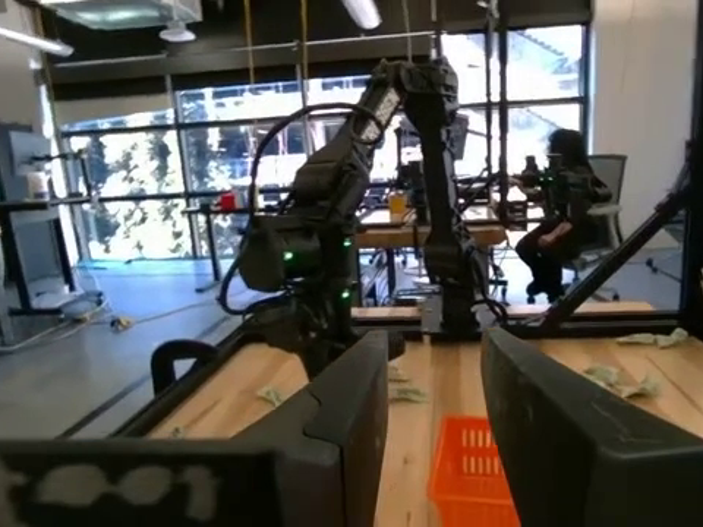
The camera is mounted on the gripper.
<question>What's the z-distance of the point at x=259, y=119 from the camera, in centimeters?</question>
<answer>About 475.8 centimeters.</answer>
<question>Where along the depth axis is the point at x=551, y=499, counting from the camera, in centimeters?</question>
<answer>The depth is 6.8 centimeters.</answer>
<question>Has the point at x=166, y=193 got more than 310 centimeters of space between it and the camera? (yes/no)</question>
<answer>Yes.</answer>
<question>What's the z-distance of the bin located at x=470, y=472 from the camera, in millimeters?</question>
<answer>It's roughly 418 millimeters from the lens.</answer>
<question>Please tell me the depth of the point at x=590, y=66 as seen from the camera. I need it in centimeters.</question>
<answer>It's about 389.0 centimeters away.</answer>
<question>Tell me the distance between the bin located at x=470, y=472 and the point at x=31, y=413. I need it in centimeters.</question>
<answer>About 285.5 centimeters.</answer>
